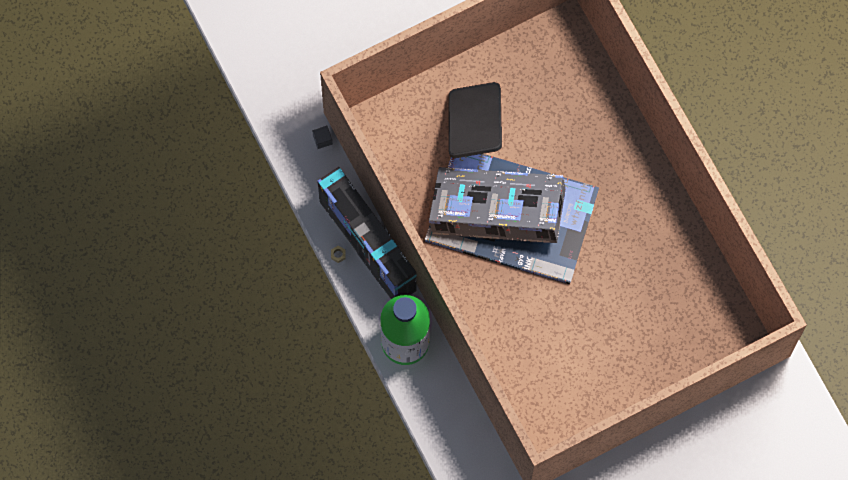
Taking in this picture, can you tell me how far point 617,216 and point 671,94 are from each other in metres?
0.214

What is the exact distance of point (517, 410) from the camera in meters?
3.966

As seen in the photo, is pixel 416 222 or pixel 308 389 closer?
pixel 416 222

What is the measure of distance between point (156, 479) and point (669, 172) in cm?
120.8

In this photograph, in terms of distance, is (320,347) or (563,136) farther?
(320,347)

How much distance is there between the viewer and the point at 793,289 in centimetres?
494.3

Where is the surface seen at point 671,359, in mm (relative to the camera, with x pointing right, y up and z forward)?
(333, -161, 3986)

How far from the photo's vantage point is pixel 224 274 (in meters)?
4.946

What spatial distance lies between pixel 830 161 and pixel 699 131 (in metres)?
0.227

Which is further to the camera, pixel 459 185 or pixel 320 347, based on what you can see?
pixel 320 347

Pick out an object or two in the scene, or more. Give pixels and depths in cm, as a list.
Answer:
- bottle [405, 330]: 385.1 cm
- phone [475, 120]: 401.8 cm

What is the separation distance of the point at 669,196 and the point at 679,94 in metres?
1.011

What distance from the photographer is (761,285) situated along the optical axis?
390.5cm

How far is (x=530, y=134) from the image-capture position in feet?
13.366

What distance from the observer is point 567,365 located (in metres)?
3.983

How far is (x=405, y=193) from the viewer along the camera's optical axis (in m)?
4.050

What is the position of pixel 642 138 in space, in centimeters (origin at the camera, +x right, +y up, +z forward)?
(30.1, 14.0, 407.3)

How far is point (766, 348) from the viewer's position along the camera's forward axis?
12.592 feet
